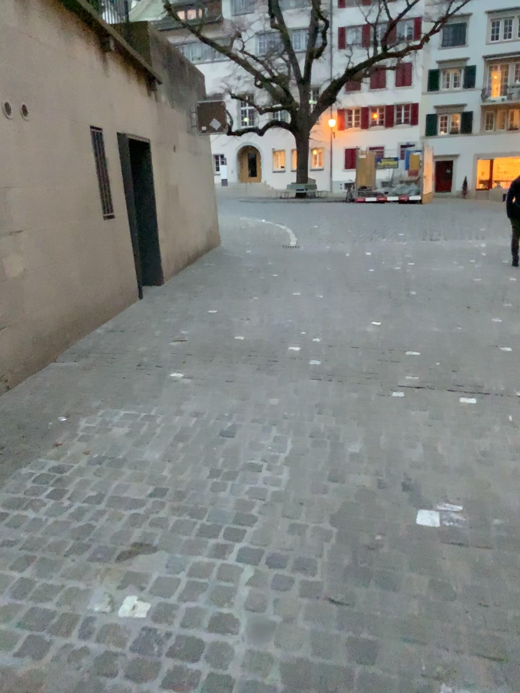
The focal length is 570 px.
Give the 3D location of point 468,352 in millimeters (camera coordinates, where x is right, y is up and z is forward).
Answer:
(1695, -105, 4621)

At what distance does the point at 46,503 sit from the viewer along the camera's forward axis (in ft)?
8.05

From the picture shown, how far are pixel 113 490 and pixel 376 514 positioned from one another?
1.15 metres

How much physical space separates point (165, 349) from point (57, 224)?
1349 mm

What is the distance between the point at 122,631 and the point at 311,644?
58 cm

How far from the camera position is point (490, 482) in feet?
8.66

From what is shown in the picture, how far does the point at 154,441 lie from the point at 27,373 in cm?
153

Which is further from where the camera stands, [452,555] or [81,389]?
[81,389]

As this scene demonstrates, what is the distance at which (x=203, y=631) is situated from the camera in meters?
1.75

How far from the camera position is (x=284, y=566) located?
6.75 feet

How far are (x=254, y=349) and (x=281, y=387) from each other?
2.93ft

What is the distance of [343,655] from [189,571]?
615mm

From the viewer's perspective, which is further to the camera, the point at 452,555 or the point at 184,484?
the point at 184,484

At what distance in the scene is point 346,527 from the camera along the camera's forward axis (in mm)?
2285

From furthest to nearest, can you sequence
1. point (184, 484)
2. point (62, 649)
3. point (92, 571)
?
point (184, 484) > point (92, 571) > point (62, 649)

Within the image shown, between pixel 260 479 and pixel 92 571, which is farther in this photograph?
pixel 260 479

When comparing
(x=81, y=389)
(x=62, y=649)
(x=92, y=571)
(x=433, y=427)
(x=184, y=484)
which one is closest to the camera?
(x=62, y=649)

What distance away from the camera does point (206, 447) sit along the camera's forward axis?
9.82 ft

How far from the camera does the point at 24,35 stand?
14.3 feet

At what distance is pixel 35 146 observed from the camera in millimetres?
4387

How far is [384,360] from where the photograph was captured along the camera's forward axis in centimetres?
442

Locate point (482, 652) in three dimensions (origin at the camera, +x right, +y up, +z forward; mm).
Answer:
(654, -920, 1676)

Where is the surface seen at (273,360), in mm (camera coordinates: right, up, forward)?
(114, -164, 4426)
